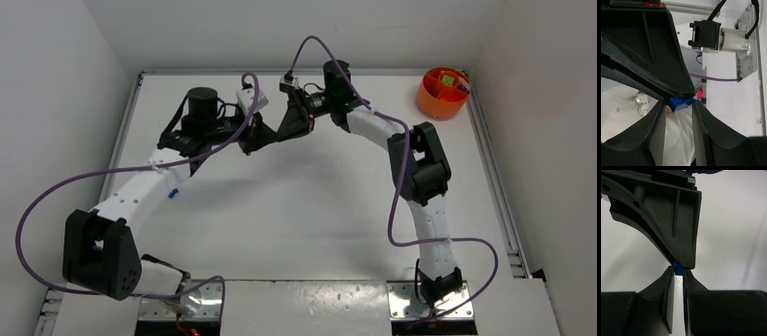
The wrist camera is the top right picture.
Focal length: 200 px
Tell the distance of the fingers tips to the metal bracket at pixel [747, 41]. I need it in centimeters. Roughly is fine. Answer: 44 centimeters.
